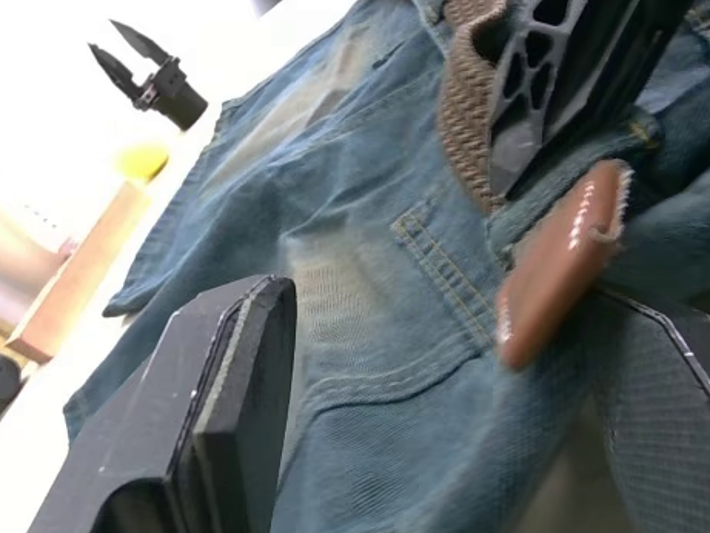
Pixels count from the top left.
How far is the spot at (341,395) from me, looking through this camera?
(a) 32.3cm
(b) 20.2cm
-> (b) 20.2cm
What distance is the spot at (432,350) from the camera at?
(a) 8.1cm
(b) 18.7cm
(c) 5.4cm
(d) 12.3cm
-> (b) 18.7cm
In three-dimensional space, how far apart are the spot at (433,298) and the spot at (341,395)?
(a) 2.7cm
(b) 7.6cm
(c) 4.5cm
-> (c) 4.5cm
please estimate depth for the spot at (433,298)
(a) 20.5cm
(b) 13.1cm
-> (a) 20.5cm
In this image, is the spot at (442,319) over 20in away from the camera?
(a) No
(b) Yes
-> (a) No
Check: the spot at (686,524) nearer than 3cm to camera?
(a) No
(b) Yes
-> (a) No
